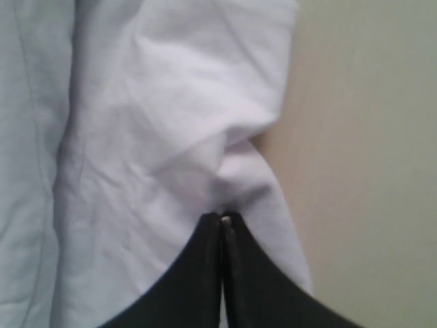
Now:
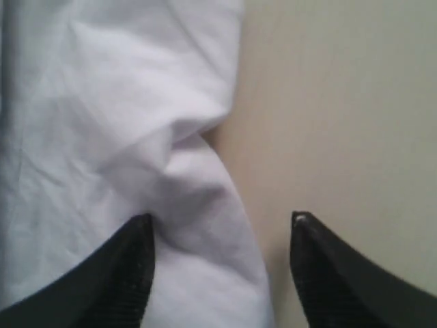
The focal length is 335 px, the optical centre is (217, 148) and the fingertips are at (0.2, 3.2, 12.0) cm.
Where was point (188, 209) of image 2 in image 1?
[235, 210]
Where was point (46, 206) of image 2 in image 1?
[103, 206]
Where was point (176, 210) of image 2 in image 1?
[225, 209]
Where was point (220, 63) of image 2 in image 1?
[272, 73]
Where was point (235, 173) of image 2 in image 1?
[280, 175]
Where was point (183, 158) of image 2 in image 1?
[233, 161]
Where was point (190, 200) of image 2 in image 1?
[238, 200]
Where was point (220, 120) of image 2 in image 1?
[269, 126]
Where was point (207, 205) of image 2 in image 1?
[253, 206]
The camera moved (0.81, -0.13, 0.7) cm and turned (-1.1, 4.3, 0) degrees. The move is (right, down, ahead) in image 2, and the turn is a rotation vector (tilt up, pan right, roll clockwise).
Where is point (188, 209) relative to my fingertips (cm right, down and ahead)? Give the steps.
Same point in image 1: (235, 210)
Lens distortion: small
With the camera's turn undone = (235, 210) rotated by (1.1, -4.3, 0) degrees = (210, 203)
Disparity in x = 210 - 188 = 22 px
Pixels from centre = 210 - 217 = -7 px
Depth = (focal length × move right - pixels from centre × move ahead) / disparity = (335 × 0.81 - (-7) × 0.7) / 22 = (271.35 - (-4.9)) / 22 = 276.25 / 22 = 12.6 cm
Right of the camera = (x - centre x) × depth / focal length = (188 - 217) × 12.6 / 335 = -1.1 cm
Down from the camera = (y - centre y) × depth / focal length = (209 - 148) × 12.6 / 335 = 2.3 cm
From the fingertips = (right, down, depth) - fingertips = (-1.1, 2.3, 12.6) - (0.2, 3.2, 12.0) = (-1.3, -0.9, 0.6) cm
Between the fingers? maybe
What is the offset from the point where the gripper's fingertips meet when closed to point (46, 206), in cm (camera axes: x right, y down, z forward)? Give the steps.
Same point in image 1: (103, 206)
Lens distortion: small
With the camera's turn undone = (103, 206) rotated by (1.1, -4.3, 0) degrees = (75, 201)
Disparity in x = 75 - 46 = 29 px
Pixels from centre = 75 - 217 = -142 px
Depth = (focal length × move right - pixels from centre × move ahead) / disparity = (335 × 0.81 - (-142) × 0.7) / 29 = (271.35 - (-99.4)) / 29 = 370.75 / 29 = 12.8 cm
Right of the camera = (x - centre x) × depth / focal length = (46 - 217) × 12.8 / 335 = -6.5 cm
Down from the camera = (y - centre y) × depth / focal length = (206 - 148) × 12.8 / 335 = 2.2 cm
From the fingertips = (right, down, depth) - fingertips = (-6.5, 2.2, 12.8) - (0.2, 3.2, 12.0) = (-6.7, -1.0, 0.8) cm
Between the fingers? no
